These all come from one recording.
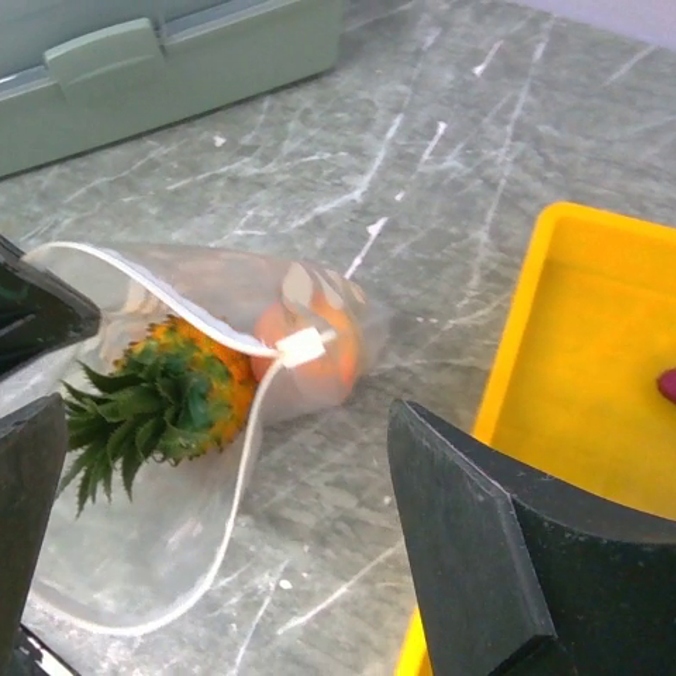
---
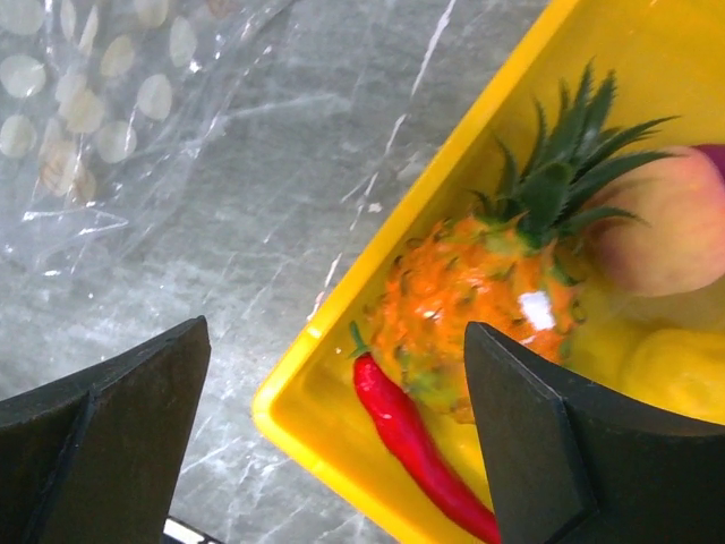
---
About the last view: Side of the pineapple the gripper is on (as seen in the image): left
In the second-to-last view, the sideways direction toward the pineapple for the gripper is left.
